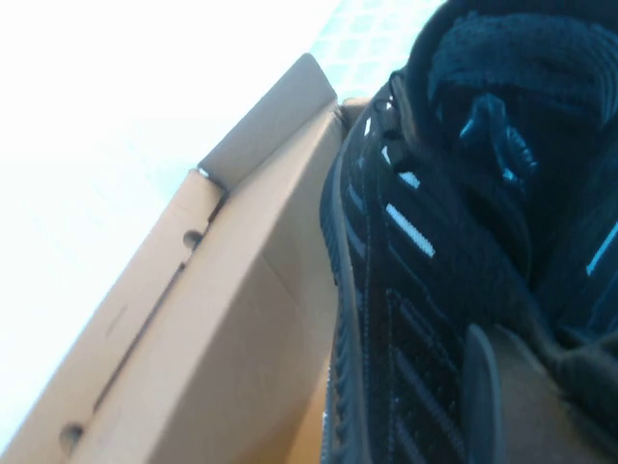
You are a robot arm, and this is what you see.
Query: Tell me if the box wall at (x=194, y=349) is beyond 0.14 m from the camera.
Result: yes
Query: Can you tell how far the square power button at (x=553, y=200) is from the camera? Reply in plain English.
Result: This image doesn't seem to have a square power button in it.
